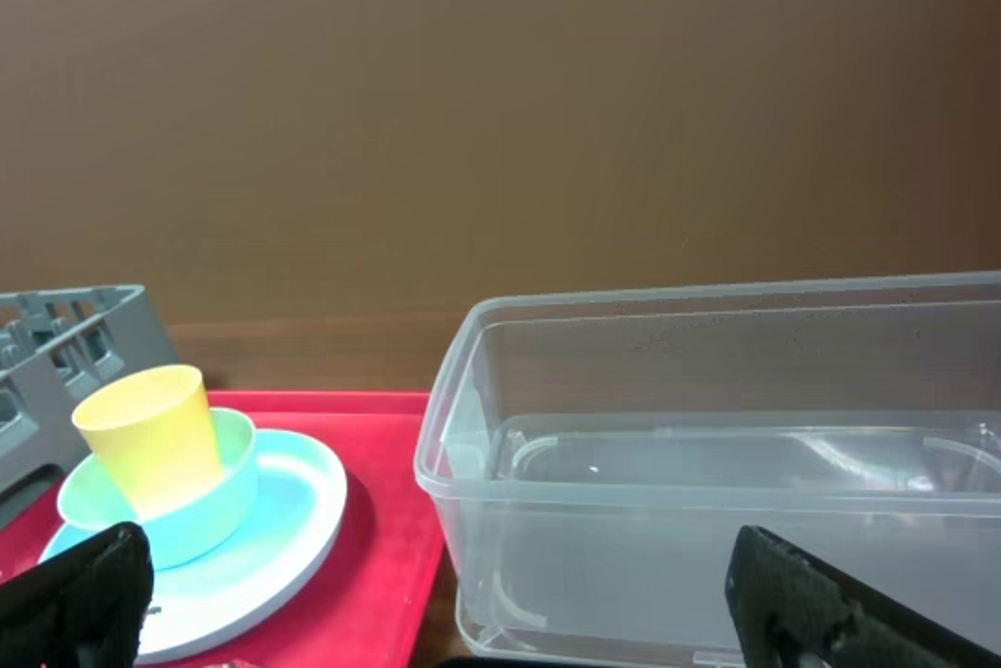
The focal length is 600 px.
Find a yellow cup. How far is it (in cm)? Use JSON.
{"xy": [141, 420], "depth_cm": 33.2}
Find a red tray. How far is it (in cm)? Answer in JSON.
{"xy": [347, 622], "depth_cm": 30.1}
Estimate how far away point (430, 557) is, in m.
0.325
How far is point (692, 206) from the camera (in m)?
0.541
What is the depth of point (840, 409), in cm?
36.2
